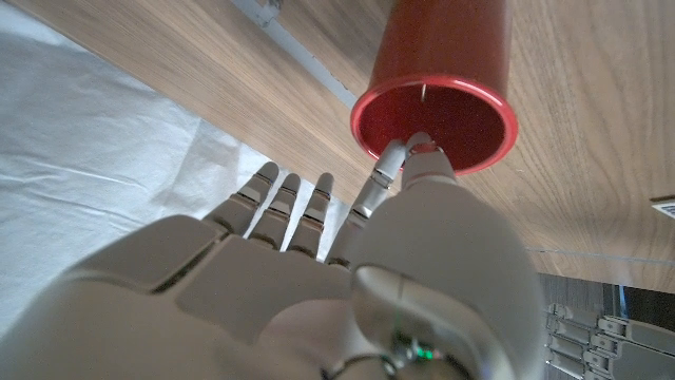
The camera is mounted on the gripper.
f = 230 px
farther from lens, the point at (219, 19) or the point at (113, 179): point at (113, 179)
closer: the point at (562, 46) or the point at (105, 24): point at (562, 46)
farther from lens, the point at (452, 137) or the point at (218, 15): point at (218, 15)
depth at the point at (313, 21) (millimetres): 183
